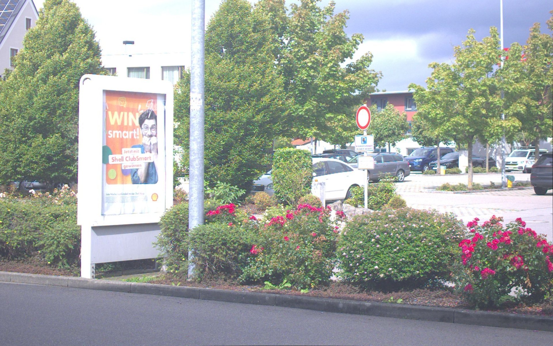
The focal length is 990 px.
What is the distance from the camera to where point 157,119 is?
1369cm

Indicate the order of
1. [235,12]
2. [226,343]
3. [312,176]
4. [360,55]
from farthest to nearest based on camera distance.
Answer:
[360,55]
[235,12]
[312,176]
[226,343]

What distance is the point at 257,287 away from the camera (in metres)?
11.8

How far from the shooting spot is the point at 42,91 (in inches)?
1279

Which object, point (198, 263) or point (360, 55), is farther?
point (360, 55)

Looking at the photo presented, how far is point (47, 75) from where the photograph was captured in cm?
3295

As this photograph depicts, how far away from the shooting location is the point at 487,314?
30.6ft

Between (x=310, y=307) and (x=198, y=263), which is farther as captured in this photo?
(x=198, y=263)

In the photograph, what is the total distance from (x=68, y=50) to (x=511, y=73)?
1778 centimetres

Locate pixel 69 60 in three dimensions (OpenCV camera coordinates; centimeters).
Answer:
(-677, -357, 3251)

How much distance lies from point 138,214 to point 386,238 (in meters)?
4.41

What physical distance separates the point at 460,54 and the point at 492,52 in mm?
1254

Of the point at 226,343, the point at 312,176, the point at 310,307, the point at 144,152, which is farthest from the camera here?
the point at 312,176

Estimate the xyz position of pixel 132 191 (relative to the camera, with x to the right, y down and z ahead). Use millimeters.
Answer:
(-1934, 296, 13414)

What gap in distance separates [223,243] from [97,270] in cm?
239

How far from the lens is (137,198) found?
1345 cm

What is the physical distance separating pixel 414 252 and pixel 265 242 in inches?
89.9

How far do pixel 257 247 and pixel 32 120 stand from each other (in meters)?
22.3

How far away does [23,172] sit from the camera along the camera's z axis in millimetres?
33023

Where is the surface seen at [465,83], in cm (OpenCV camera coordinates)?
(756, -337, 3913)

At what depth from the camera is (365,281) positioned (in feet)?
34.5

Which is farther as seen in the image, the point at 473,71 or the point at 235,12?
the point at 473,71

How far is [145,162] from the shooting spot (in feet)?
44.6
